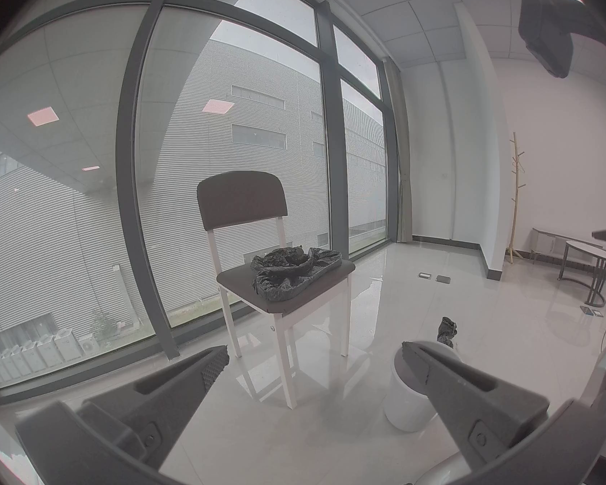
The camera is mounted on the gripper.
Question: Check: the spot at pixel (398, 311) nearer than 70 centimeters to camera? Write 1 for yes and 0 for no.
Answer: 0

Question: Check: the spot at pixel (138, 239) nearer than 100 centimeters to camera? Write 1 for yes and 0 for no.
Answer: 1

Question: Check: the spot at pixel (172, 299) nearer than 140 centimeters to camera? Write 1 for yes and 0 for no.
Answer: 1

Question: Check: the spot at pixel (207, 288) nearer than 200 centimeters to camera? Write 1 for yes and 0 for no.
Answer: 1

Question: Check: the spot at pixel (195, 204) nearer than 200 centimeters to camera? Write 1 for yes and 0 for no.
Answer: 1

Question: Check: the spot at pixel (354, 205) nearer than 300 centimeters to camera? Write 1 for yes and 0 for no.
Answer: 1

